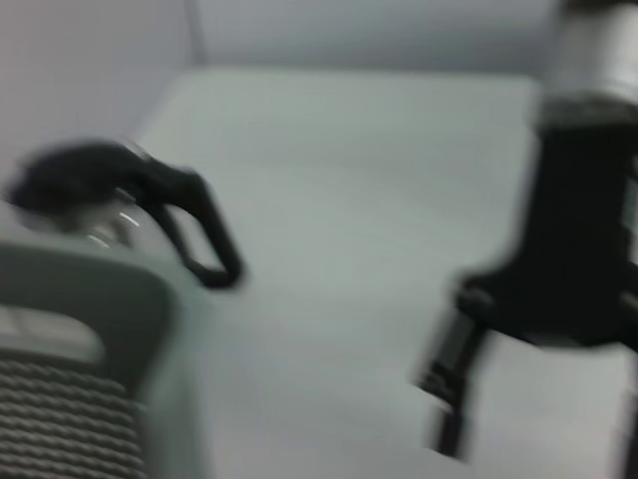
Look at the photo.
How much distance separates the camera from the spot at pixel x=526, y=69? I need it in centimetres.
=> 86.7 centimetres
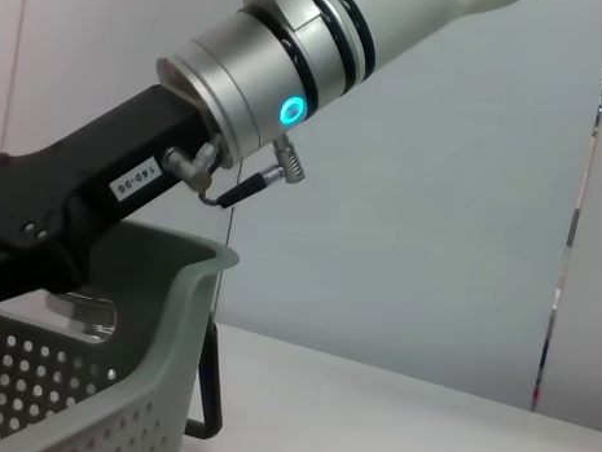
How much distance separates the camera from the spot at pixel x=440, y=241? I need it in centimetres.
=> 89.0 centimetres
